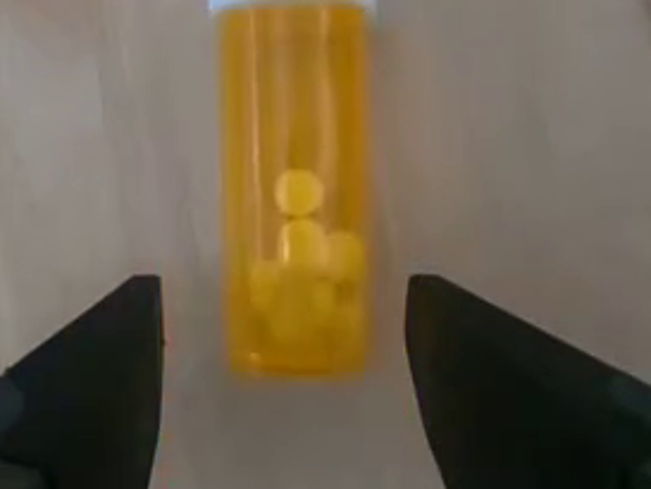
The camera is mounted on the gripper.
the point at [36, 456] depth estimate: 5.9 cm
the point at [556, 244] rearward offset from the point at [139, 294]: 3.3 cm
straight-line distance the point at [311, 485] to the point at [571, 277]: 5.4 cm
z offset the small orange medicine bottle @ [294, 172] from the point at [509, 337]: 2.4 cm
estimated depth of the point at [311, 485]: 13.1 cm
